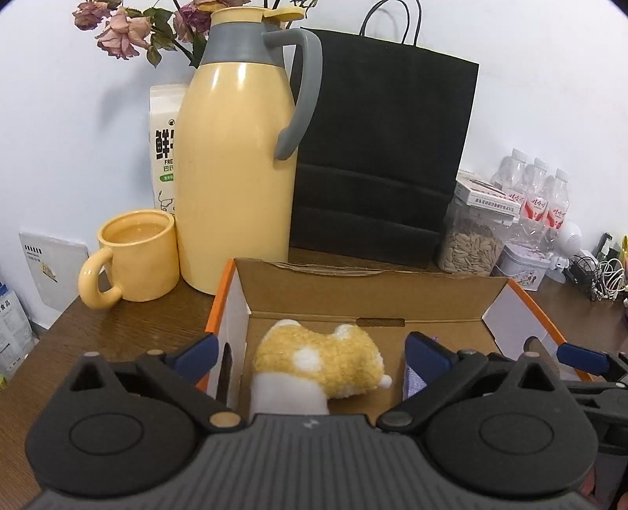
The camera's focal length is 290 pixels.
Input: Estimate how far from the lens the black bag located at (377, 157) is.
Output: About 15 inches
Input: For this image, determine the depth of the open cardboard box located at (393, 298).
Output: About 12 inches
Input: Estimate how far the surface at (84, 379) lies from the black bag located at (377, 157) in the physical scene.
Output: About 16 inches
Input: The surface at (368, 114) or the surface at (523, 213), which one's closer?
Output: The surface at (368, 114)
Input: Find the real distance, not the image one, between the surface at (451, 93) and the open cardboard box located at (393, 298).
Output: About 11 inches
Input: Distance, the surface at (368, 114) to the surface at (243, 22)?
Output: About 8 inches
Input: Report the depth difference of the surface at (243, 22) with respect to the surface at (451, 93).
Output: About -4 inches
